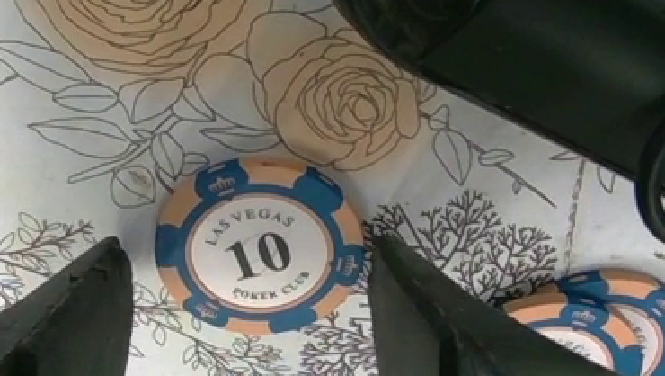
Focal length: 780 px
Work out which of the spot at pixel (x=238, y=27) and the spot at pixel (x=227, y=277) is closer to the camera. Answer: The spot at pixel (x=238, y=27).
Work out which of the spot at pixel (x=31, y=297) and the spot at pixel (x=281, y=306) is closer to the camera. Answer: The spot at pixel (x=31, y=297).
Work out which of the spot at pixel (x=567, y=227) and the spot at pixel (x=336, y=22) is closer to the camera. Answer: The spot at pixel (x=336, y=22).
What's the z-distance of the spot at pixel (x=146, y=182) from the camera? Measure in meters. Answer: 0.141 meters.
How far does the spot at pixel (x=336, y=22) sit from the spot at pixel (x=227, y=277)? Measure in meters. Answer: 0.054 meters.
